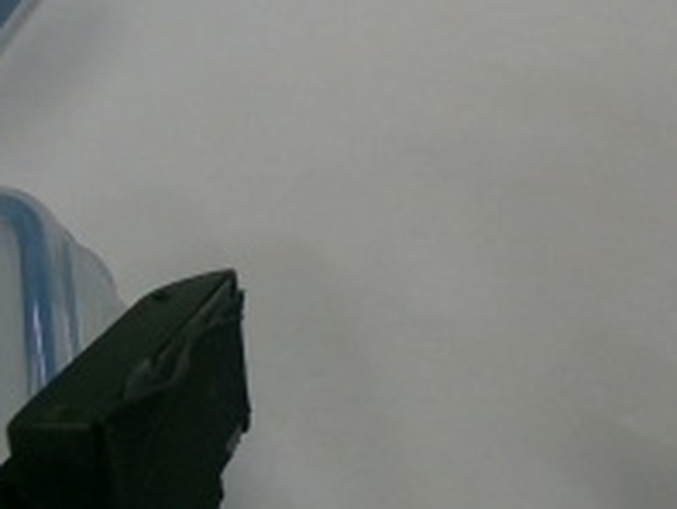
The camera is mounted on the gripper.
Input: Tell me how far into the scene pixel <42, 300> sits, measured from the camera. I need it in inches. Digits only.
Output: 5.1
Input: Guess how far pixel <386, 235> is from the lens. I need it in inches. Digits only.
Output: 7.0
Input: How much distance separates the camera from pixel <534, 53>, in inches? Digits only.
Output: 7.7
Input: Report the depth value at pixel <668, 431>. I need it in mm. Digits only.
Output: 134
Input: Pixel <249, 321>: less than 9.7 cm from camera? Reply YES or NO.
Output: NO.
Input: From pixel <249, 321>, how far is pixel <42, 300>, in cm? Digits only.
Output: 5.6
